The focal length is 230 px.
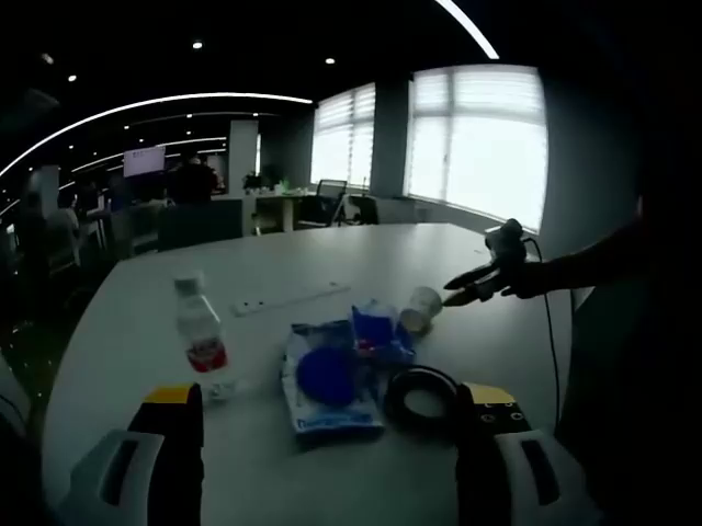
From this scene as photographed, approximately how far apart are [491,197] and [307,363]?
2.34m

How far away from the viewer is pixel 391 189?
2813 mm

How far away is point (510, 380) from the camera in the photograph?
28.8 cm

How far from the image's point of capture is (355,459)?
0.674 ft

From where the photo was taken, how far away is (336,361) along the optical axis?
1.104 ft

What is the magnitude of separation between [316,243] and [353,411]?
0.71 metres

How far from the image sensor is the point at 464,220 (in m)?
2.10

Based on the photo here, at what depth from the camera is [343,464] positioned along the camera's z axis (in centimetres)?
20.0

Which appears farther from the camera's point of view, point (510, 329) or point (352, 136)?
point (352, 136)

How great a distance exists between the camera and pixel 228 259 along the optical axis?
0.74 m

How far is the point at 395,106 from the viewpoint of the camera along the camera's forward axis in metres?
2.37

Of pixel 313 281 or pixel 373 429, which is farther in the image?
pixel 313 281

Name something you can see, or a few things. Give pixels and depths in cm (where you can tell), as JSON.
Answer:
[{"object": "white power strip", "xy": [292, 298], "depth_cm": 52.4}, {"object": "water bottle", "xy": [202, 334]}, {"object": "white table", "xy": [132, 329]}, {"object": "coiled black cable", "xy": [421, 397]}, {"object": "paper cup", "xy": [420, 308], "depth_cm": 41.9}, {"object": "flat blue tissue pack", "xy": [326, 381], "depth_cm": 29.9}]

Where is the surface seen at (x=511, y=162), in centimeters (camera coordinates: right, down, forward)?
(161.1, -107.8, 156.6)

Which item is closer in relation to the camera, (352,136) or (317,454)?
(317,454)

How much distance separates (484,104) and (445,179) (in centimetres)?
102.4

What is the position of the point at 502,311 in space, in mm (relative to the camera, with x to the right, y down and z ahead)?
(404, 87, 478)

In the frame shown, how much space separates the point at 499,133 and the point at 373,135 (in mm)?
1762
